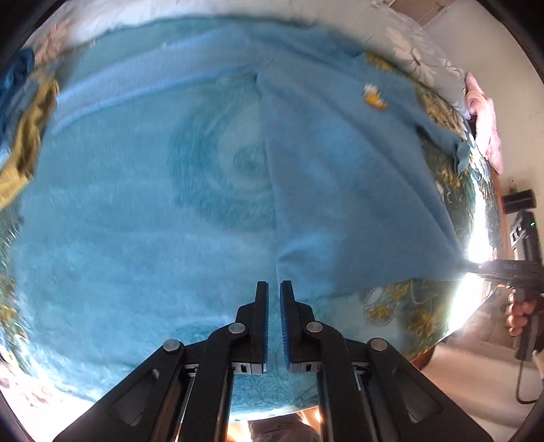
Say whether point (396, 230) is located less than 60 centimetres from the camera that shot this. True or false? True.
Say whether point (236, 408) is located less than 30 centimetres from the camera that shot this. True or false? True.
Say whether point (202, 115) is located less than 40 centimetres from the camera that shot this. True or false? True.
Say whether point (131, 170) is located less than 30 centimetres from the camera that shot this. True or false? True.
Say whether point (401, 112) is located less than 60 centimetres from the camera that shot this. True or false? True.
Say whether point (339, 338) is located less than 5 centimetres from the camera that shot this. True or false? False.
